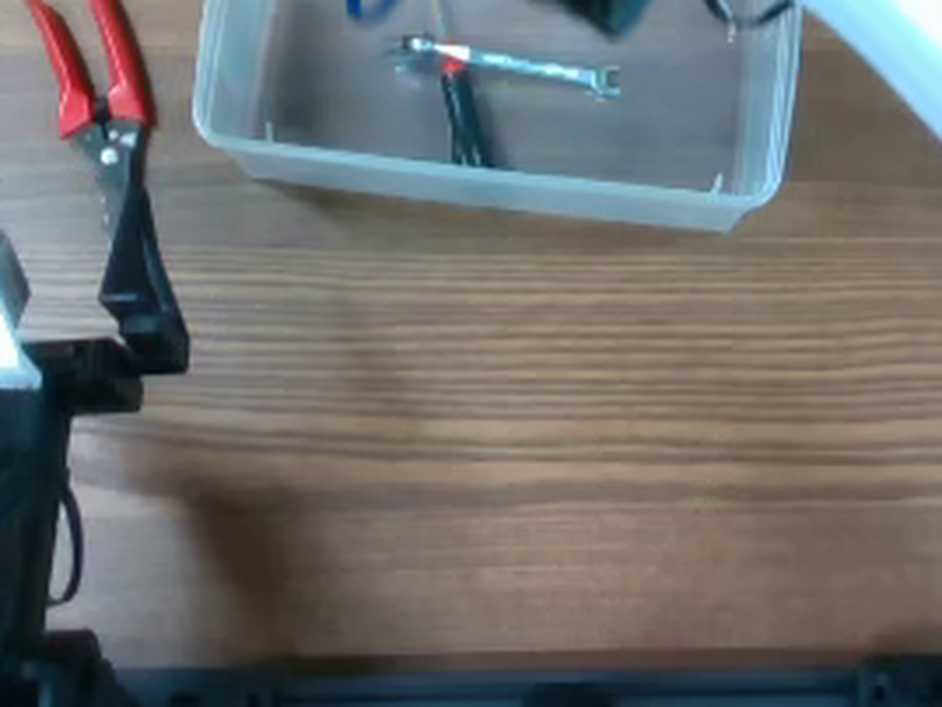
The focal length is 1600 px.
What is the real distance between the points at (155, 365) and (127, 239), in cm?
6.5
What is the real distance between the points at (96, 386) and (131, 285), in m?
0.051
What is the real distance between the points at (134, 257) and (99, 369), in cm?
5.2
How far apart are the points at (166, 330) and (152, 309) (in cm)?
2.0
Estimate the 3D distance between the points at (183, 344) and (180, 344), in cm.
0.5
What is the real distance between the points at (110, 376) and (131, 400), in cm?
2.9
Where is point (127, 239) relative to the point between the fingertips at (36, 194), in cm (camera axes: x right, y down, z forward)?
5.3, 1.9, -4.2
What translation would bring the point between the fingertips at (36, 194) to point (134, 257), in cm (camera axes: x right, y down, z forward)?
5.8, 2.6, -5.1
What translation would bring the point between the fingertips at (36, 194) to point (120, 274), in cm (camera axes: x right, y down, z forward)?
5.4, 3.3, -5.9
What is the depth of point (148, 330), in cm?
70.2
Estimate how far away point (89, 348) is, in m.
0.680
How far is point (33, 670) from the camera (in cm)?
63.6
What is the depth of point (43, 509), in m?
0.674
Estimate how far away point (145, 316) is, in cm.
70.1
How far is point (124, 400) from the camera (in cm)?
72.0
